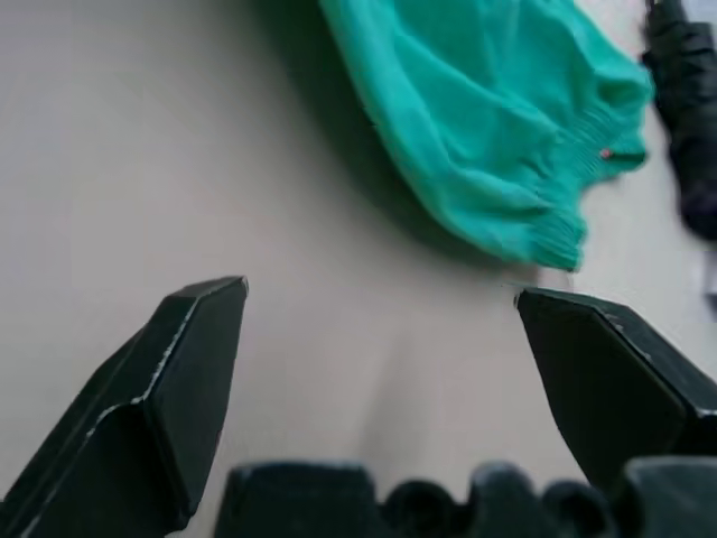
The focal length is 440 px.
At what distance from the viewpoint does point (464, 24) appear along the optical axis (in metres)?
0.227

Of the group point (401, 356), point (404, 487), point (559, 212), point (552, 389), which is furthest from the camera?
point (559, 212)

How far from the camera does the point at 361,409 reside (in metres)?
0.148

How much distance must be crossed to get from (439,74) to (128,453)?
19.6cm

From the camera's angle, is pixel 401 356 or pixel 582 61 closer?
pixel 401 356

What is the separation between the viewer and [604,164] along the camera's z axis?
0.308m

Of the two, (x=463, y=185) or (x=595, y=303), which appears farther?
(x=463, y=185)

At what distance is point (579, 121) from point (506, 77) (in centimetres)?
6.5

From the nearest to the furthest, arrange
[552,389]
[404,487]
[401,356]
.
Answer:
1. [404,487]
2. [552,389]
3. [401,356]

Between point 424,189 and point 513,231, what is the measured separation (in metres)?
0.056

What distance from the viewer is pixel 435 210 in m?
0.181

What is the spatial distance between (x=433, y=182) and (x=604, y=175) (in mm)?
210

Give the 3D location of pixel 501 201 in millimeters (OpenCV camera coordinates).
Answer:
(65, -29, 198)

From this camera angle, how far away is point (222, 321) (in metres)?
0.082

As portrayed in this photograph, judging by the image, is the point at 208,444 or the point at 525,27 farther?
the point at 525,27

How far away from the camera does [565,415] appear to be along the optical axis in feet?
0.267

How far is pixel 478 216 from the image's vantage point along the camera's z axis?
19.3 cm

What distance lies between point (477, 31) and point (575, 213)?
4.19 inches

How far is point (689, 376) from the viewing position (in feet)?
0.193

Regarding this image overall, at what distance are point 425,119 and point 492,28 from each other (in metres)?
0.105

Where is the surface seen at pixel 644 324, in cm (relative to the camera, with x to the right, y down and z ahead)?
(4.4, 0.9, 6.8)

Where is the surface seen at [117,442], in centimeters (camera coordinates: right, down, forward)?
(-3.0, 2.2, 5.4)

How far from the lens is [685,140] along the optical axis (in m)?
0.428
